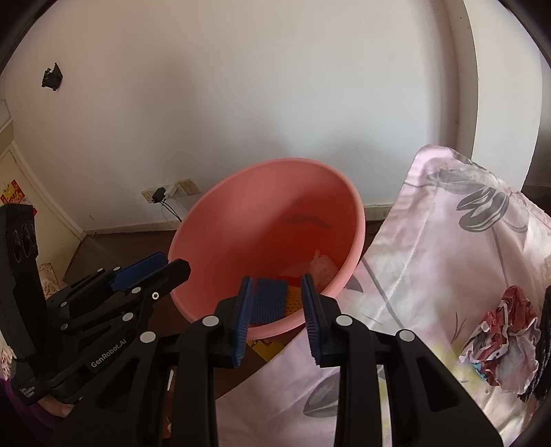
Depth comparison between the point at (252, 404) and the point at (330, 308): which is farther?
The point at (252, 404)
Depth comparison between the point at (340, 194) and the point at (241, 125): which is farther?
The point at (241, 125)
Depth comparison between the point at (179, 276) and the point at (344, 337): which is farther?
The point at (179, 276)
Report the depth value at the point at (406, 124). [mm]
About 454 mm
